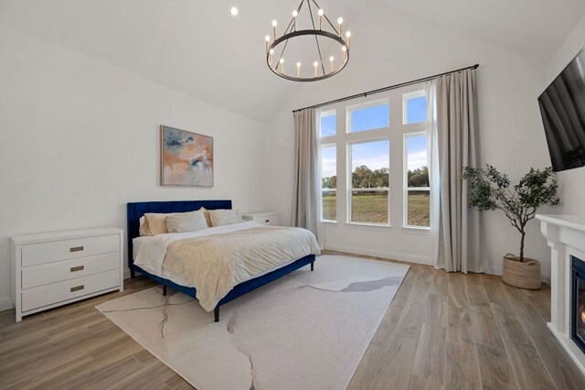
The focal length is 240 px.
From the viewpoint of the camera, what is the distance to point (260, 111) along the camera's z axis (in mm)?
5438

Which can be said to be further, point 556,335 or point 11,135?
point 11,135

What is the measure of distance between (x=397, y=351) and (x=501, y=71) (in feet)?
13.1

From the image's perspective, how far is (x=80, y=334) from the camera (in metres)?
2.08

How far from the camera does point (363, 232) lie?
183 inches

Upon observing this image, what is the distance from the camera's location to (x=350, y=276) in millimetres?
3416

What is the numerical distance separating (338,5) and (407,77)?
1.74 metres

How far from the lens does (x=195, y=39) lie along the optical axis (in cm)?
350

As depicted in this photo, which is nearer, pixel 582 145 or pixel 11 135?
pixel 582 145

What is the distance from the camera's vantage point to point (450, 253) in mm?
3615

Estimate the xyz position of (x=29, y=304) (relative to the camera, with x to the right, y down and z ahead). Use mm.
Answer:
(-2551, 1060, 2330)

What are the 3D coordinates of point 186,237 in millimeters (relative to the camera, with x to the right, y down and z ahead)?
(-1311, 528, 2980)

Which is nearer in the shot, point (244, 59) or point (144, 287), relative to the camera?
point (144, 287)

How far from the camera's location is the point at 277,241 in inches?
116

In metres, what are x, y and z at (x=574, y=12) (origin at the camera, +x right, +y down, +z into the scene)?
(2.73, -1.76, 2.32)

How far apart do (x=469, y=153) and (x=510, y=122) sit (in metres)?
0.64

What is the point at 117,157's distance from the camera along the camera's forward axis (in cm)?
337

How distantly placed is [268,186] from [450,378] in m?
4.88

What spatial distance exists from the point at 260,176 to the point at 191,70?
2603 millimetres

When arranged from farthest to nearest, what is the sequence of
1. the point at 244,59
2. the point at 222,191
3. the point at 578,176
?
the point at 222,191, the point at 244,59, the point at 578,176

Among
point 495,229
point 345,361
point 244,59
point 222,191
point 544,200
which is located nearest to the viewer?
point 345,361

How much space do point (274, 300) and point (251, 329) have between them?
577mm

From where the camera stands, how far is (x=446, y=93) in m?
3.69
